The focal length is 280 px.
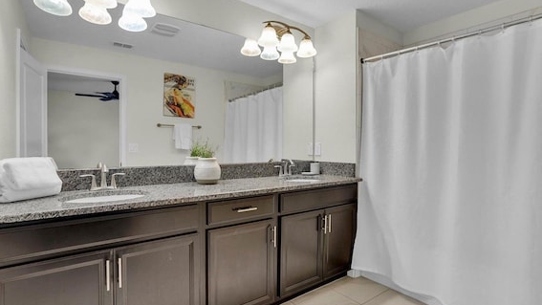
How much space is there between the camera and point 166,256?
148cm

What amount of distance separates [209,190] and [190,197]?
221 mm

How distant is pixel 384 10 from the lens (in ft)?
8.13

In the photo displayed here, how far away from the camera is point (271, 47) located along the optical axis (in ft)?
7.50

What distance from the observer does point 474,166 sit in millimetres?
1853

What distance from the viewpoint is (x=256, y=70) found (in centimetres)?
250

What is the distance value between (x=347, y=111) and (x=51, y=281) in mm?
2262

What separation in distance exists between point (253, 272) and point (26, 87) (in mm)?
1692

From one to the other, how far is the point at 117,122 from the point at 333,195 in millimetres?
1647

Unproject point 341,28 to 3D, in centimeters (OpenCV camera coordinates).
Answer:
(63, -112, 255)

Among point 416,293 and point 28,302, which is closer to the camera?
point 28,302

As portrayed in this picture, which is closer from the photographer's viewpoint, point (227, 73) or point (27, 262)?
point (27, 262)

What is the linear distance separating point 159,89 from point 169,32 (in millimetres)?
416

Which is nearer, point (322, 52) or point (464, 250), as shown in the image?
point (464, 250)

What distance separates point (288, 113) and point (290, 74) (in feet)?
1.24

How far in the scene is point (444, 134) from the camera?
200 centimetres

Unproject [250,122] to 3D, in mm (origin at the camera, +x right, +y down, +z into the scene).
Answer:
(-176, -258, 2466)

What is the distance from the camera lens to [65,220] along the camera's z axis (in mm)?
1222

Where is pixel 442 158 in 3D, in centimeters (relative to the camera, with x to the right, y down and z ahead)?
(120, 4, 201)

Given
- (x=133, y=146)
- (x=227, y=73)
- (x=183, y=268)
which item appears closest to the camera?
(x=183, y=268)

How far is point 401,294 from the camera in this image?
86.8 inches

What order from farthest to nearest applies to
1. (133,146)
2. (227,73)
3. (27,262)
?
1. (227,73)
2. (133,146)
3. (27,262)

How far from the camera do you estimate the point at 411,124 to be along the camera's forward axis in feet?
7.06
